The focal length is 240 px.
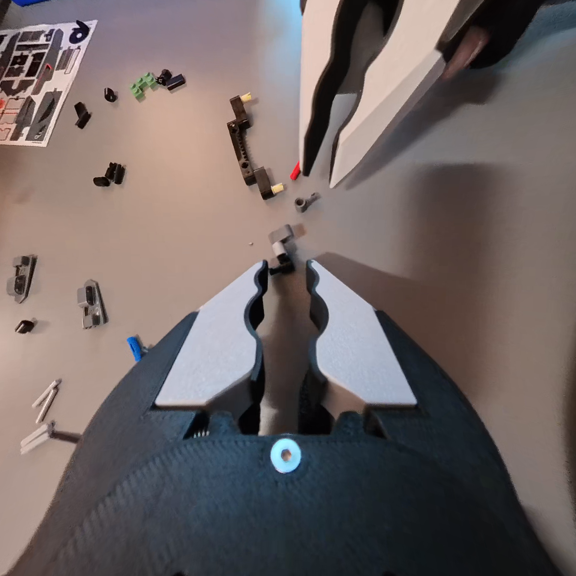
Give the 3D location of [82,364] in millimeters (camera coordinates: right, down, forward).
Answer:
(-147, 55, 174)

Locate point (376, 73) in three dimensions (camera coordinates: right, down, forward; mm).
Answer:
(36, -88, 99)

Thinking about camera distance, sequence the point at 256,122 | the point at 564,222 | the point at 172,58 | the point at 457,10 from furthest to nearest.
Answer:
1. the point at 172,58
2. the point at 256,122
3. the point at 564,222
4. the point at 457,10

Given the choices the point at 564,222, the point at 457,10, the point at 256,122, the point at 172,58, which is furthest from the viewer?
the point at 172,58

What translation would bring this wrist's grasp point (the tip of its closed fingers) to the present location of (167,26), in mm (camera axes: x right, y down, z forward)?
(-113, -230, 76)

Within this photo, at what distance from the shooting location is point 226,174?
0.597 ft

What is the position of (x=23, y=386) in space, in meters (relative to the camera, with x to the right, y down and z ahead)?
(-0.196, 0.073, 0.179)

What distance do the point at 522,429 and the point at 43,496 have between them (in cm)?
28.6

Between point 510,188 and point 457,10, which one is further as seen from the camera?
point 510,188

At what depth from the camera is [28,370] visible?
0.182 metres

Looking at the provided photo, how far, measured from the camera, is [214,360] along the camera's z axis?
0.074 metres

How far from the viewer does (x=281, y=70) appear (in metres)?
0.191

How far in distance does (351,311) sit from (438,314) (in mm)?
72

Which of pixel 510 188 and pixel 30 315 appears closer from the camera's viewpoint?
pixel 510 188

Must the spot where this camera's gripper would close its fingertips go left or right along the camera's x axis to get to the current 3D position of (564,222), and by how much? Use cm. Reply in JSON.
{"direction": "right", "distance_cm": 15.0}

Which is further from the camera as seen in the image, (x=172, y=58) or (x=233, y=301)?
(x=172, y=58)

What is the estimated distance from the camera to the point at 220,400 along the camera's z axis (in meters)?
0.064

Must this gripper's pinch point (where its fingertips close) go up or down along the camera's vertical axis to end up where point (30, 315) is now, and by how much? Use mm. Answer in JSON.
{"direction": "down", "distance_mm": 37}

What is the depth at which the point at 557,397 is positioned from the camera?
11.7 cm

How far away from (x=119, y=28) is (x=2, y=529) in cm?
42.7

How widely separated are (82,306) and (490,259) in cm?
26.9

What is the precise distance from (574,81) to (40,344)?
0.399m

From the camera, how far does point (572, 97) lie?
14.3 cm

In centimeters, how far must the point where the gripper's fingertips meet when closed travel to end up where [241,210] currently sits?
5.7

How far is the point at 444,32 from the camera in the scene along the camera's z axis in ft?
0.273

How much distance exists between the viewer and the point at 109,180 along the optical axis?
0.203 meters

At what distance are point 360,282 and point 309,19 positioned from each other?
0.420 ft
